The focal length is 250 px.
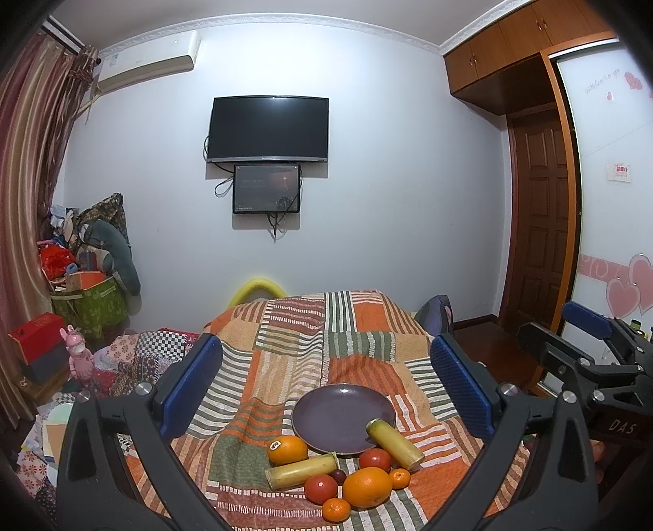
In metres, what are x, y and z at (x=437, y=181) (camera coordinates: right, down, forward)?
(0.822, -0.609, 1.680)

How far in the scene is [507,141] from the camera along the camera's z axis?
1695 millimetres

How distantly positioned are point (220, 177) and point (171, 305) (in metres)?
0.903

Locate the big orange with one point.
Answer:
(366, 486)

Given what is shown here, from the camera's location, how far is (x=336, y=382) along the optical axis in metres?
0.536

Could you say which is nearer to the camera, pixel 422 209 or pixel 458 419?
pixel 458 419

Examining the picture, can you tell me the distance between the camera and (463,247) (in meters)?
1.843

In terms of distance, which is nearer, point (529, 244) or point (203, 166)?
point (203, 166)

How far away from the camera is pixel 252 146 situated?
1311mm

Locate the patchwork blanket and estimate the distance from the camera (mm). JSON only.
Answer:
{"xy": [326, 346], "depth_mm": 669}

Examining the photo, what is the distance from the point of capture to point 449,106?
1.588 meters

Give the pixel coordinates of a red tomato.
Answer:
(321, 488)

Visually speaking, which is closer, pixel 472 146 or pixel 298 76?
pixel 298 76

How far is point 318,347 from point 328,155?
4.048 feet

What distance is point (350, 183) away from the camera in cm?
154.9

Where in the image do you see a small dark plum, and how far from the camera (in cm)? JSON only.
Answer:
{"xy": [338, 476], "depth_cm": 26.6}

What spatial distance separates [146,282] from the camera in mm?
1365

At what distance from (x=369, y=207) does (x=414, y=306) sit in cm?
83.5

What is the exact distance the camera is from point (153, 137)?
1.198 m

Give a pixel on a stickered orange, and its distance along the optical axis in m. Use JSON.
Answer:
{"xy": [286, 449], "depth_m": 0.291}

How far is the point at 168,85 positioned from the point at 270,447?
1.992 m

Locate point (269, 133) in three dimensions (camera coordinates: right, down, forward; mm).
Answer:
(-342, -767, 1318)
